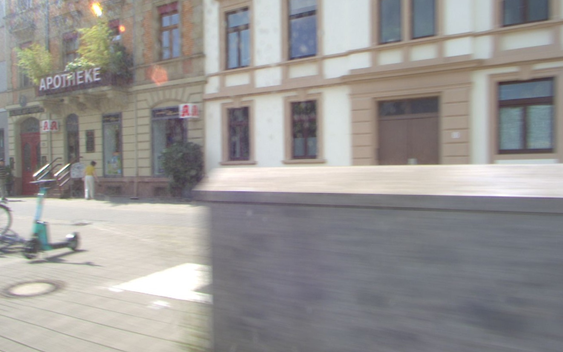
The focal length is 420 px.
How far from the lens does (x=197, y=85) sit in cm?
1589

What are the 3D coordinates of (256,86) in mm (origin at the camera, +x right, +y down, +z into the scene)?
(-913, -3063, 14915)

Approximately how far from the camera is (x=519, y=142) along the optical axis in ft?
39.4

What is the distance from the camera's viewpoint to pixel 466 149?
12.1 metres

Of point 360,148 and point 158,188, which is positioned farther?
point 158,188

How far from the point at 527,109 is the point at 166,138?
1278 centimetres

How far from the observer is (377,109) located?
13.4 m

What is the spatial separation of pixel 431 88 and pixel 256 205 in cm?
1126

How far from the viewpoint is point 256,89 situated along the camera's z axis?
1473 centimetres

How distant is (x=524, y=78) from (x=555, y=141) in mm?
1743

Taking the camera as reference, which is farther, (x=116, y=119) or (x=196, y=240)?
(x=116, y=119)

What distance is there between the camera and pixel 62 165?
1948 centimetres

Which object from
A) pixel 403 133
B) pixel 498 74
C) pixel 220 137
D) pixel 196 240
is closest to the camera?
pixel 196 240

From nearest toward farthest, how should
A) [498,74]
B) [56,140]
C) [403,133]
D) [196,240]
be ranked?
[196,240], [498,74], [403,133], [56,140]

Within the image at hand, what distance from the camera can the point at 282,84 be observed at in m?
14.4

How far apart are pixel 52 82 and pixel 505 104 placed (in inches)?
689

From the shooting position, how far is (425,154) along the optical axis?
12904 millimetres

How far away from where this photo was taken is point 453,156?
1225 cm

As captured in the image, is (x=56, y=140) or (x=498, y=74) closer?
(x=498, y=74)

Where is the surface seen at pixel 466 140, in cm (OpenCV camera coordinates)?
(502, -93, 1207)

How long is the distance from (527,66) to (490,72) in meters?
0.83

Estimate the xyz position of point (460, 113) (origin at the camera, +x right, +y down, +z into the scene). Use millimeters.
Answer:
(4857, -1656, 12119)

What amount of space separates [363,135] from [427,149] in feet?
6.17
